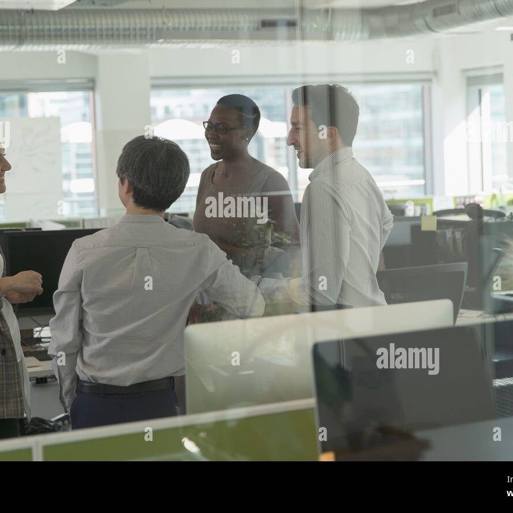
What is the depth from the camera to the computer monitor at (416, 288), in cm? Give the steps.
Opposite edges: (377, 280), (466, 272)
Real size parallel to the image plane ~ 31.0 cm
Size in pixels = sqrt((466 - 377)**2 + (280 - 272)**2) = 89 px
Focal length ~ 770 px
Depth = focal length * real size / size in pixels = 770 * 31.0 / 89 = 268.2 cm
